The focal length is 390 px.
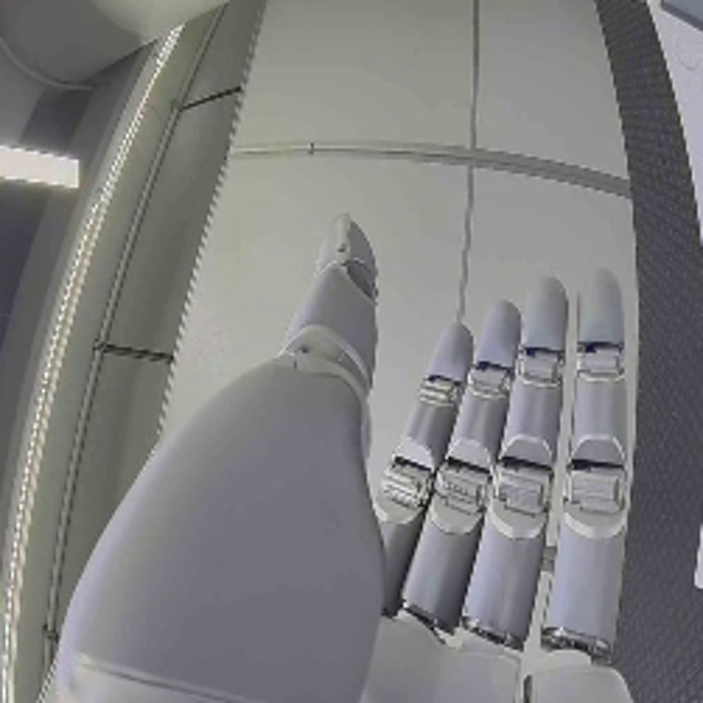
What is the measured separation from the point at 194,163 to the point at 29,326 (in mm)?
997

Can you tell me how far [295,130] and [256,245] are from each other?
13.87 inches

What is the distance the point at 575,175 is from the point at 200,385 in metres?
1.230

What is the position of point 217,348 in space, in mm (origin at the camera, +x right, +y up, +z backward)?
(-427, 11, -1161)

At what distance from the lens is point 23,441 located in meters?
1.232

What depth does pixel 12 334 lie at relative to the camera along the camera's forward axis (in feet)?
4.469

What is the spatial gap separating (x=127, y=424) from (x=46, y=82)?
1.506 meters

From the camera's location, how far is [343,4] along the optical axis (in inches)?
49.60

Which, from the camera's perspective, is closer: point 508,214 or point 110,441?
point 508,214

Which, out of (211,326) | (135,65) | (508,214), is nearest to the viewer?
(508,214)

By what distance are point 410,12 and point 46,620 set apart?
8.774 ft

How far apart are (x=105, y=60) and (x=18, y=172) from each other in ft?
2.070

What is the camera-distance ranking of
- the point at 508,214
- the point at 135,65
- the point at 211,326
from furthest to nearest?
1. the point at 135,65
2. the point at 211,326
3. the point at 508,214

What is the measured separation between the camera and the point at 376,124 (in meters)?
1.125

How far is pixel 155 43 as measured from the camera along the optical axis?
1.540 meters

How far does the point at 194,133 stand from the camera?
1748 mm

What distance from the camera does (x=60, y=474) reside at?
57.42 inches

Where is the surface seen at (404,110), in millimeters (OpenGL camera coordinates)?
(171, 601, -1106)

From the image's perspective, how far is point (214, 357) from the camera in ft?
3.805

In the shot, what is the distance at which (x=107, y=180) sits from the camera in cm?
147.1

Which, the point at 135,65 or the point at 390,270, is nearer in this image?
the point at 390,270

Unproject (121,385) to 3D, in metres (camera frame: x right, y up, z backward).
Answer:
(-1.088, -0.113, -1.597)

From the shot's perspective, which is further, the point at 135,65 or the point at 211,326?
the point at 135,65
